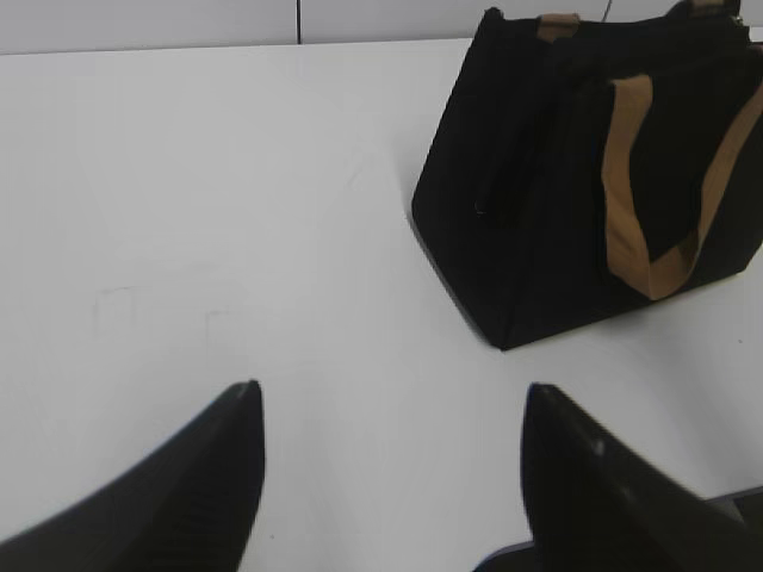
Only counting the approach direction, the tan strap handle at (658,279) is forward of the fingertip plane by 25 centimeters.
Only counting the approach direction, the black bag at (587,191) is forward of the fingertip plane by 22 centimeters.
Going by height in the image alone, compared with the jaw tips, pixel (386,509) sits lower.
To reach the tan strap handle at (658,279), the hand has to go right.
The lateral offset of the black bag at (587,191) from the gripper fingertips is 11 centimeters right.
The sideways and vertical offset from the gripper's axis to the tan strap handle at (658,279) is 17 centimeters right and 7 centimeters down.
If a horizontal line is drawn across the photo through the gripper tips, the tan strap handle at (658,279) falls above it.
